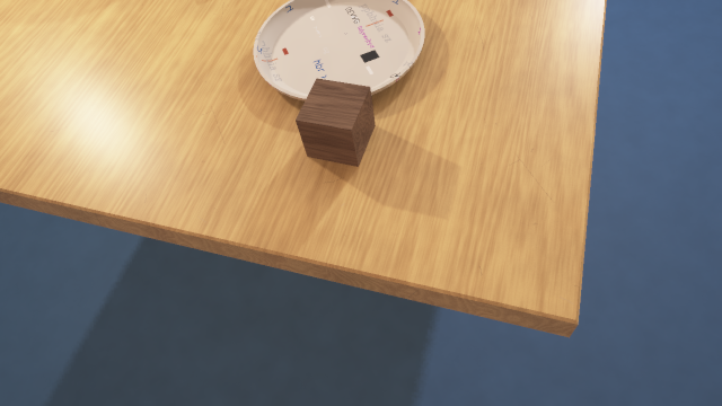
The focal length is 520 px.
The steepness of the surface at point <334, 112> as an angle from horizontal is 0°.
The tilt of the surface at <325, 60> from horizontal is 0°.
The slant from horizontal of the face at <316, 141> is 90°.
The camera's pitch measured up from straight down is 34°.
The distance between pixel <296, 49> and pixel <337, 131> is 16 cm.
